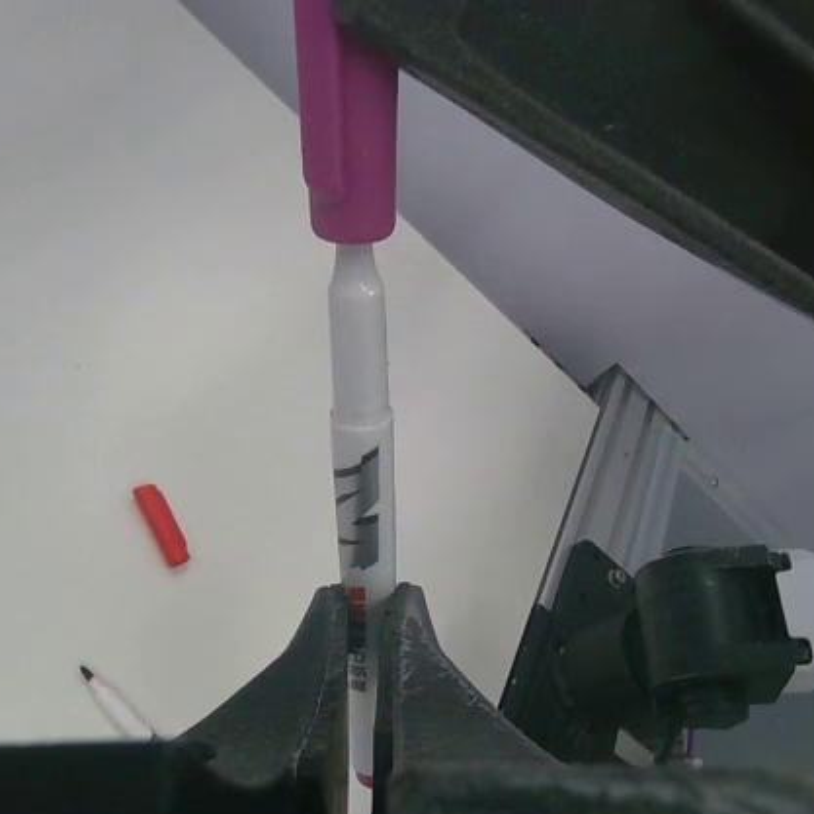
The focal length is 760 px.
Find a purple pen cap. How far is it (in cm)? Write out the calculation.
Location: (348, 82)
Opposite edges: (302, 123), (395, 119)
Apparent size = sqrt((395 - 302)**2 + (123 - 119)**2) = 93 px
True size ~ 1.1 cm
Distance from the camera = focal length * true size / apparent size = 760 * 1.1 / 93 = 9.0 cm
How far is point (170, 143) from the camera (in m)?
0.48
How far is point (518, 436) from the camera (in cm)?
56.5
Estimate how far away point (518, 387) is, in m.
0.59
